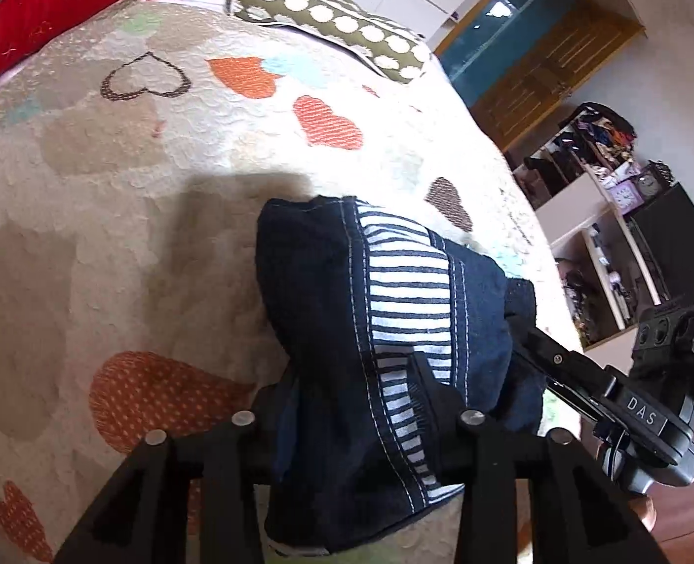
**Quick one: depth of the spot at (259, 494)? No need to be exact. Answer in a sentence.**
Seen from the camera, the spot at (259, 494) lies at a depth of 124 millimetres.

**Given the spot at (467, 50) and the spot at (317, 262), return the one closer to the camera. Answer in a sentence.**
Out of the spot at (467, 50) and the spot at (317, 262), closest to the camera is the spot at (317, 262).

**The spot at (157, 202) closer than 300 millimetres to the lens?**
Yes

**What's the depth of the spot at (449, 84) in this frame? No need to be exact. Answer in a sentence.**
Seen from the camera, the spot at (449, 84) lies at a depth of 784 millimetres.

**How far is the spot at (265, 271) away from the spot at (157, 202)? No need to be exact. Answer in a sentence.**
A string stretched from the spot at (265, 271) to the spot at (157, 202) would measure 100 millimetres.

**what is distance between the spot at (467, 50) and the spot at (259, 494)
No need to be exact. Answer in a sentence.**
As the crow flies, the spot at (467, 50) to the spot at (259, 494) is 3416 millimetres.

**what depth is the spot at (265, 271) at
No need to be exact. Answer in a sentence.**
The camera is separated from the spot at (265, 271) by 146 millimetres.

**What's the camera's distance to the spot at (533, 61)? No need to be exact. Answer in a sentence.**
The z-distance from the camera to the spot at (533, 61) is 1937 millimetres.

